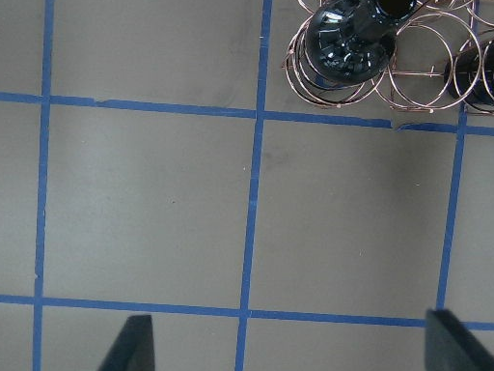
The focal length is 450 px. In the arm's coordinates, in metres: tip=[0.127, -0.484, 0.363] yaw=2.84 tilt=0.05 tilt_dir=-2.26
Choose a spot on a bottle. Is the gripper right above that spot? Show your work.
Bottle: pixel (350, 38)
Where the gripper would land: (258, 192)
Offset right in the picture ≈ 0.064 m
Offset up in the picture ≈ 0.136 m
Picture right, in the arm's axes = (cos(yaw), sin(yaw)) = (cos(2.84), sin(2.84)) = (-0.955, 0.297)
Picture up, in the arm's axes = (-sin(yaw), cos(yaw)) = (-0.297, -0.955)
Move = offset right × picture right + offset up × picture up = 0.064 × (-0.955, 0.297) + 0.136 × (-0.297, -0.955) = (-0.102, -0.111) m
Target = tip + move = (0.127, -0.484) + (-0.102, -0.111) = (0.025, -0.595) m
Length of the move = √((-0.102)² + (-0.111)²) = 0.151 m
Lined up (within 0.02 m)? 0.151 ≥ 0.02, so no
